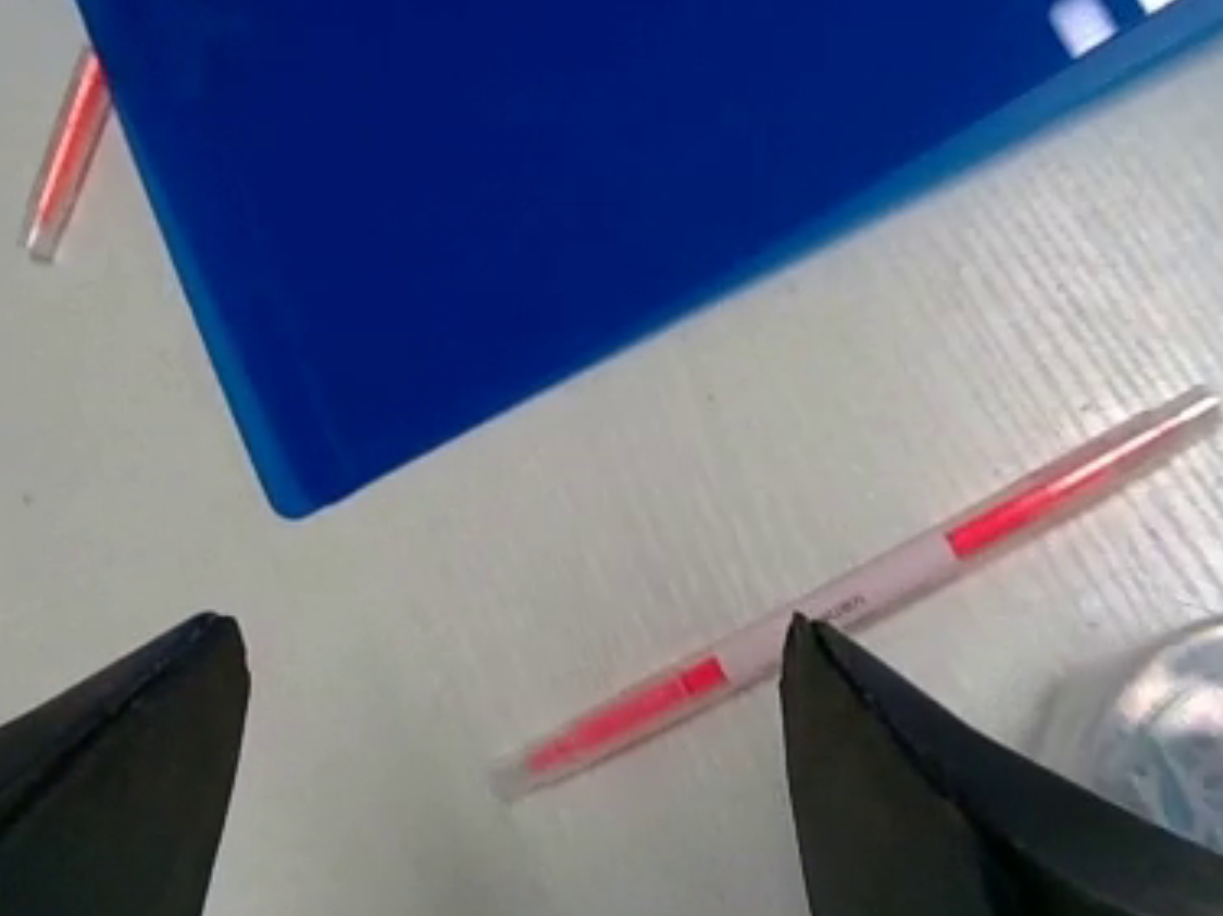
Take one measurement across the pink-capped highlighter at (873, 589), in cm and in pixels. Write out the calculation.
Physical size: about 15.7 cm
Opposite edges: (498, 792), (1219, 404)
Apparent size = sqrt((1219 - 498)^2 + (792 - 404)^2) = 819 px
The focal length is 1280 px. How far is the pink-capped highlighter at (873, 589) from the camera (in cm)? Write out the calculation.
Distance = focal length * physical size / apparent size = 1280 * 15.7 / 819 = 24.5 cm
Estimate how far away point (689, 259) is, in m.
0.267
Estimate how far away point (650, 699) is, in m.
0.255
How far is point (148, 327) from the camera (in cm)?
31.3
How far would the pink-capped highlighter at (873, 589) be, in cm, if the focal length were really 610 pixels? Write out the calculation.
Distance = focal length * physical size / apparent size = 610 * 15.7 / 819 = 11.7 cm
